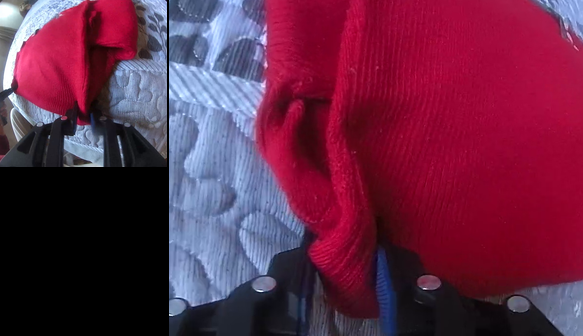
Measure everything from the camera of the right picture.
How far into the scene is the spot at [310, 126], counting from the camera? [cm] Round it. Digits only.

11

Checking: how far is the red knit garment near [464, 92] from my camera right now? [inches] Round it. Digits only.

6

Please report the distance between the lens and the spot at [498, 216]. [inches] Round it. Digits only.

6

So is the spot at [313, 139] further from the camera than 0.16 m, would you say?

No

